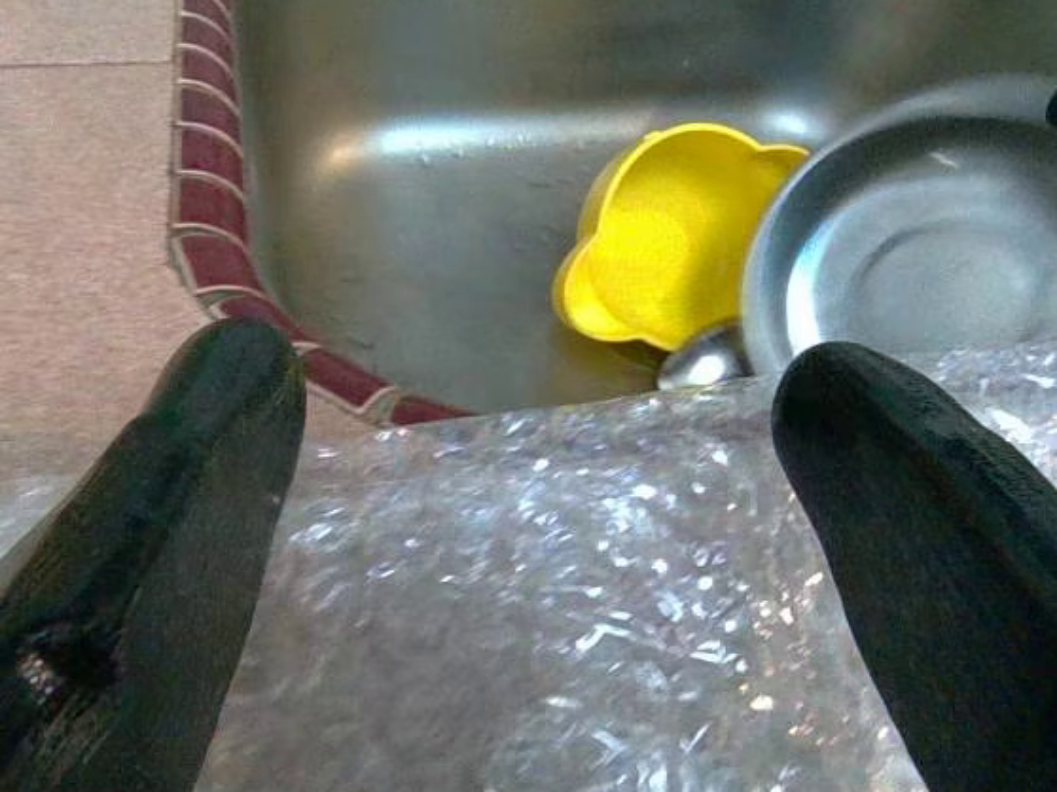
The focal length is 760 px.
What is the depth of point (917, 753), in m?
0.07
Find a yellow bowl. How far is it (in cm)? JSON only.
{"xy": [650, 271], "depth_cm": 36.0}
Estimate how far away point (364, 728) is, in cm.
8.6
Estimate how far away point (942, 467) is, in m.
0.07
